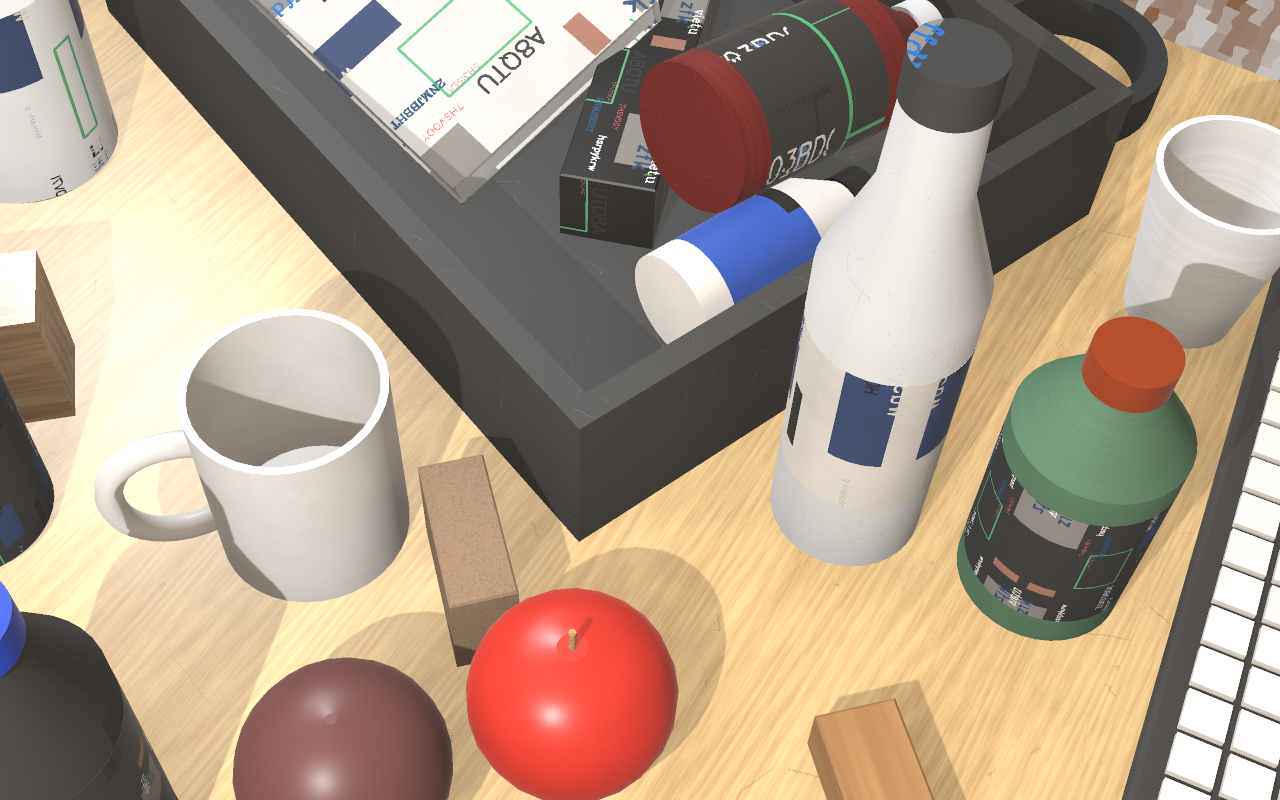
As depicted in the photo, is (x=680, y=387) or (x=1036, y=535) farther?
(x=680, y=387)

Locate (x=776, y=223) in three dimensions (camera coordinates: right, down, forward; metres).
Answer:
(0.057, -0.074, 0.641)

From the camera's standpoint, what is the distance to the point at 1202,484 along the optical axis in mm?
631

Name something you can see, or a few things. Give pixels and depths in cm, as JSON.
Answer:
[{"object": "bottle", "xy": [894, 311], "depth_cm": 48.6}]

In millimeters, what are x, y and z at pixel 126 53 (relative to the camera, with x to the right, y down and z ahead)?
(-257, -173, 768)

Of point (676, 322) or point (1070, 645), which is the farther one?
point (676, 322)

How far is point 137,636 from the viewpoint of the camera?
1.877ft

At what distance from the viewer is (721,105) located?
2.002 ft

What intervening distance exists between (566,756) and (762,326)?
7.16 inches

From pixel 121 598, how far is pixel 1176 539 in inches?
16.24

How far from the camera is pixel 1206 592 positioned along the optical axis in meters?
0.583

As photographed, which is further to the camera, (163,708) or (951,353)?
(163,708)

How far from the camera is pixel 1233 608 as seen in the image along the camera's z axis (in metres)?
0.578

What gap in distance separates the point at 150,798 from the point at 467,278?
0.717 ft

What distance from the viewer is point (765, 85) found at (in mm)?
618

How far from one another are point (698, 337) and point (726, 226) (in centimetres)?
8.4

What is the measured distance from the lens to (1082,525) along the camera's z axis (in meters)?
0.522

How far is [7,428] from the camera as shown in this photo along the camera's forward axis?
1.805 ft
